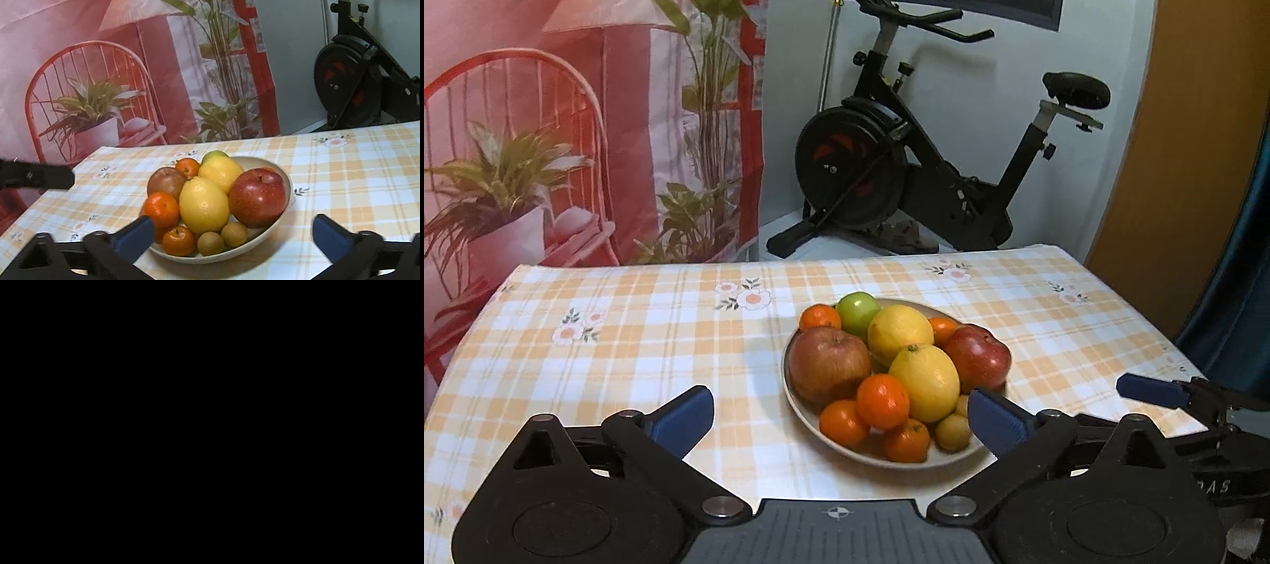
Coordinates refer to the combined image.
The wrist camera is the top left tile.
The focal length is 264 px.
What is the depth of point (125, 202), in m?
0.402
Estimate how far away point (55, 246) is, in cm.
7.2
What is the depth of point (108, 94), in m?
0.704
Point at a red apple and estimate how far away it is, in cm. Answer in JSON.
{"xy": [258, 197], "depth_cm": 24.9}
